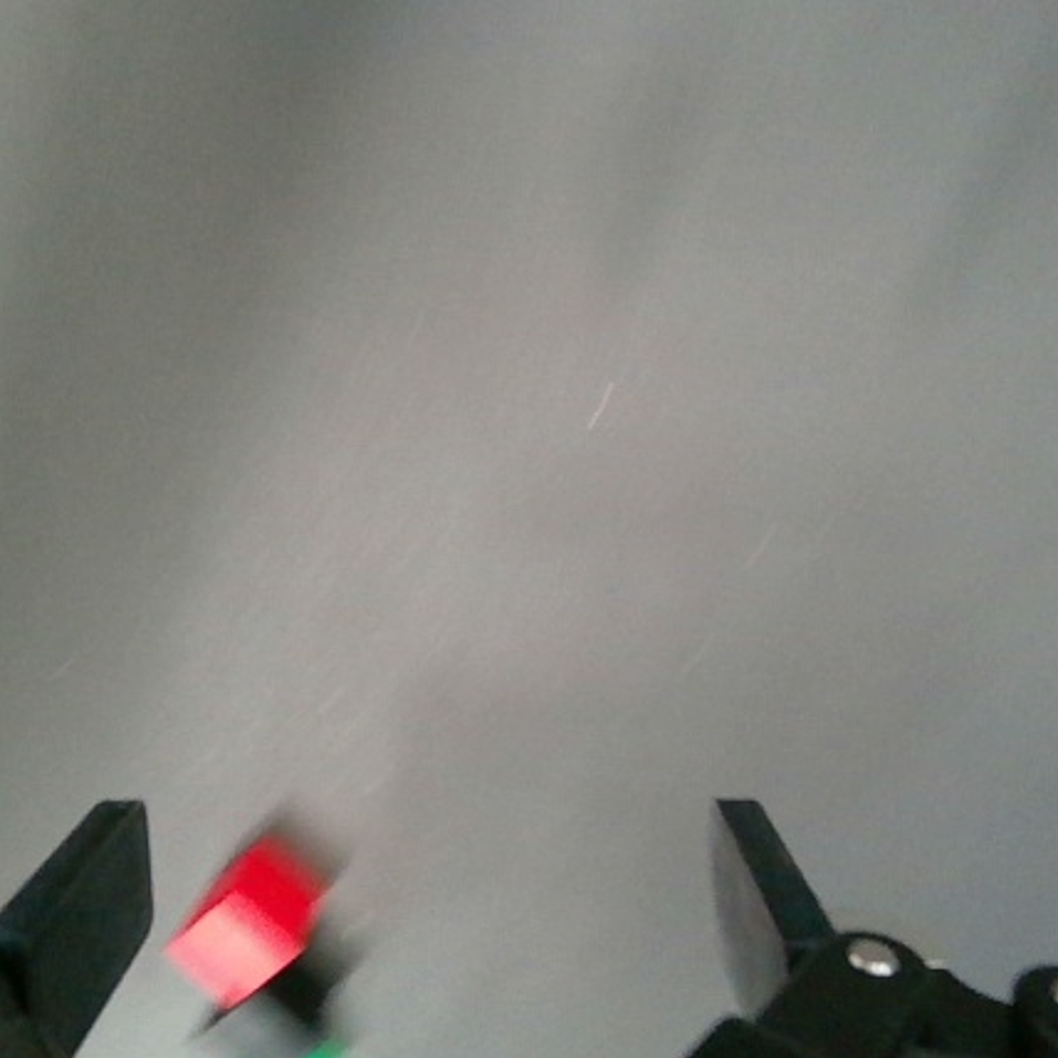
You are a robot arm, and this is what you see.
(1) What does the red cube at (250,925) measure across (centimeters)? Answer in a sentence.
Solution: In reality, the red cube at (250,925) is 4 centimeters wide.
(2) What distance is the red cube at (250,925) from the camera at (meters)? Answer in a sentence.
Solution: The red cube at (250,925) sits 0.35 meters from the camera.
